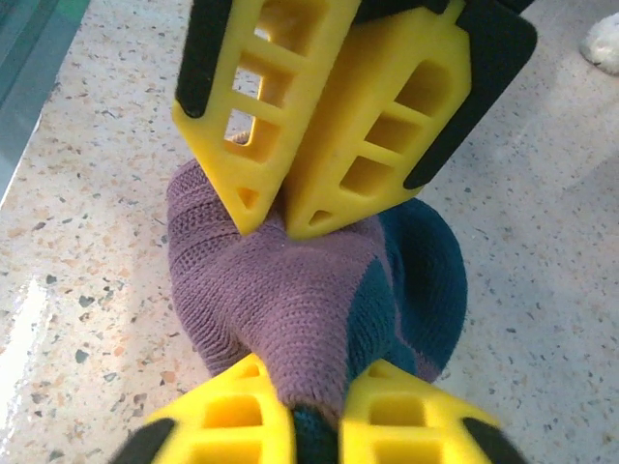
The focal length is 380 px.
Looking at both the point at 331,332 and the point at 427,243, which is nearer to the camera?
the point at 331,332

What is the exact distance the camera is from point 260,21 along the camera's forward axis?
67 mm

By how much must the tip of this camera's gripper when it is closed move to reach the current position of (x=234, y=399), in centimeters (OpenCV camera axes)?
(-1.6, -0.4, -2.2)

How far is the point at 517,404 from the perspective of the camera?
0.442 feet

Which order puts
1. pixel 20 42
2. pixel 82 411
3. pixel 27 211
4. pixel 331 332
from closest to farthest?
pixel 331 332 < pixel 82 411 < pixel 27 211 < pixel 20 42

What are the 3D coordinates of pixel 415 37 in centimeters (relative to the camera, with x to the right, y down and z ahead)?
(1.8, -3.5, 6.6)

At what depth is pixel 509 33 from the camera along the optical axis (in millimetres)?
69

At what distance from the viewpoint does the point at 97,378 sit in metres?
0.10

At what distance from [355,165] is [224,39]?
0.130ft

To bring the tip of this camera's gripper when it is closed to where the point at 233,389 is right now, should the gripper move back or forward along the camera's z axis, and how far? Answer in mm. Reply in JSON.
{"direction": "back", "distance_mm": 20}

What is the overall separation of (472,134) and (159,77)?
172mm

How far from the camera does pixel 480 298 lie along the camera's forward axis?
156mm

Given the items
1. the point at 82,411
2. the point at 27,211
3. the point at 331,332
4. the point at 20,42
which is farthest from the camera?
the point at 20,42

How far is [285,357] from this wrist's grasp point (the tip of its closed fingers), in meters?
0.03

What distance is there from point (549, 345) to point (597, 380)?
0.02 metres

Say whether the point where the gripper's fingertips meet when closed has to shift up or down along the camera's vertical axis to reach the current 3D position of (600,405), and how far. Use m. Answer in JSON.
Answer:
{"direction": "down", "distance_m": 0.031}

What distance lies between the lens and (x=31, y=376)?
0.328 ft

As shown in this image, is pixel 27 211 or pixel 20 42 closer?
pixel 27 211

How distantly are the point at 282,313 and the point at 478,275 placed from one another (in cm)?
11.9

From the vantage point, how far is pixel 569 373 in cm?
14.8

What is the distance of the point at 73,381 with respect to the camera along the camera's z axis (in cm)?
10.2

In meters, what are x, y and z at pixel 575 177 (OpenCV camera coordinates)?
(0.160, -0.035, 0.226)

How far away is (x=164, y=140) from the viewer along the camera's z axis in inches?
6.13

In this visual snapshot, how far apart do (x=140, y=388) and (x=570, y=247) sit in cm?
20.1

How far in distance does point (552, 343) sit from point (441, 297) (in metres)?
0.07

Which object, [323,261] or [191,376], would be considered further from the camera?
[191,376]

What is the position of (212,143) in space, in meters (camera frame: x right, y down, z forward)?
(-0.020, -0.019, 0.077)
